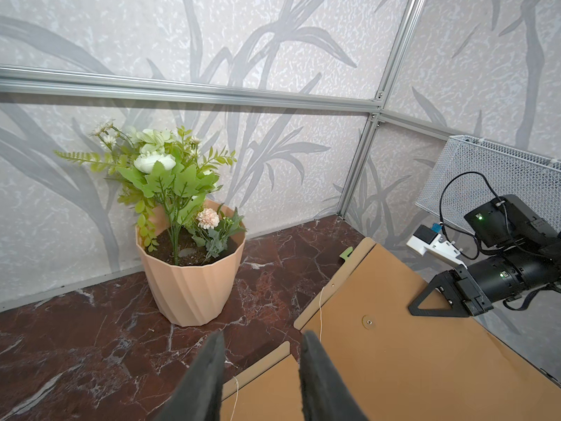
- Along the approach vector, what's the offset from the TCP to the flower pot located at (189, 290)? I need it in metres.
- 0.232 metres
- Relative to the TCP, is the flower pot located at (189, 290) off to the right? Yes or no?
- no
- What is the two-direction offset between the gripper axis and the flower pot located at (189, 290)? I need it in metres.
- left by 0.120 metres / down by 0.202 metres
